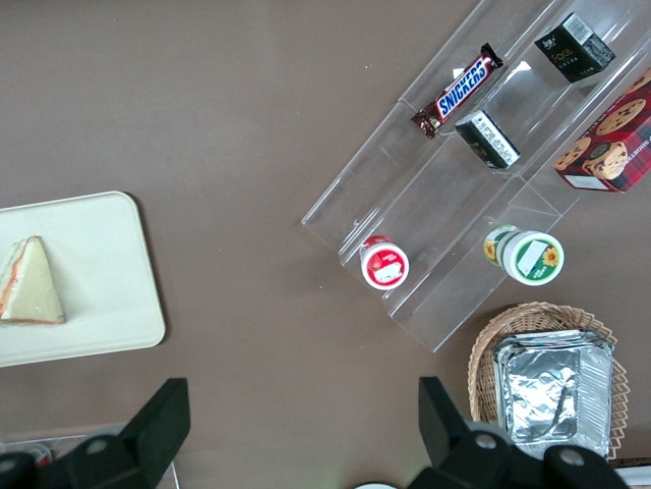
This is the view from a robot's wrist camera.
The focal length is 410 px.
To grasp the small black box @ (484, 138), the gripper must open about 3.6 centimeters.
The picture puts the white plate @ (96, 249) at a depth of 63.1 centimeters.
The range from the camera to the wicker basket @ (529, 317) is 62.6 centimeters.
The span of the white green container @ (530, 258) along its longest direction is 7.9 centimeters.
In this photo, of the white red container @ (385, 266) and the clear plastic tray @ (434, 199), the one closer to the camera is the white red container.
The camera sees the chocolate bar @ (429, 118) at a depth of 51.0 centimeters.
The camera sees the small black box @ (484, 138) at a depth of 42.7 centimeters.
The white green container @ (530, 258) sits 38.8 centimeters from the camera.
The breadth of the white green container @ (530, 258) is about 4.8 centimeters.
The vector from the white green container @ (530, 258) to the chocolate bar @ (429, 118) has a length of 22.0 centimeters.
